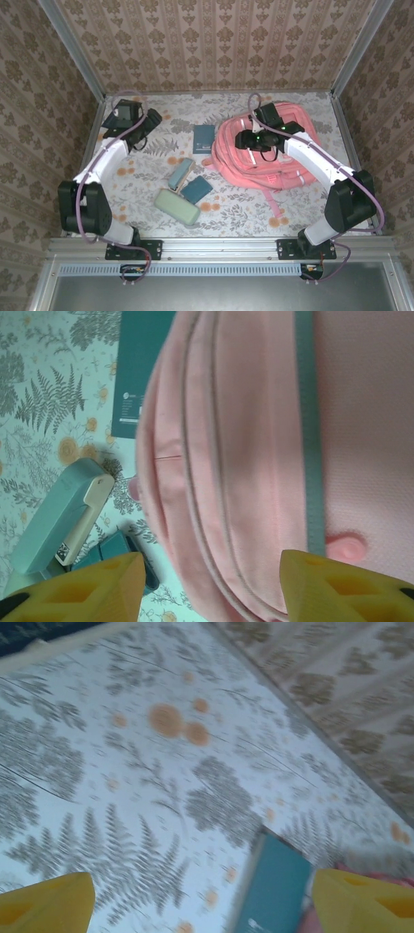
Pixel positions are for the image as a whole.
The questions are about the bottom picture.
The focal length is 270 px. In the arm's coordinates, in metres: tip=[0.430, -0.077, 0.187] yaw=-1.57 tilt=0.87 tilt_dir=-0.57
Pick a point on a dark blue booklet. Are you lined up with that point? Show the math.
Dark blue booklet: at (19, 631)
Where the gripper would land, going straight down: (99, 865)
Error right in the picture ≈ -0.084 m
Error up in the picture ≈ 0.192 m
Picture right, in the arm's axes = (cos(yaw), sin(yaw)) = (cos(-1.57), sin(-1.57)) = (0.001, -1.000)
Picture up, in the arm's axes = (-sin(yaw), cos(yaw)) = (1.000, 0.001)
Move = error right · picture right + error up · picture up = -0.084 · (0.001, -1.000) + 0.192 · (1.000, 0.001) = (0.192, 0.084) m
New position = tip + move = (0.430, -0.077) + (0.192, 0.084) = (0.622, 0.007) m
Length of the move = √(0.192² + 0.084²) = 0.210 m
Lined up (within 0.02 m)? 0.210 ≥ 0.02, so no
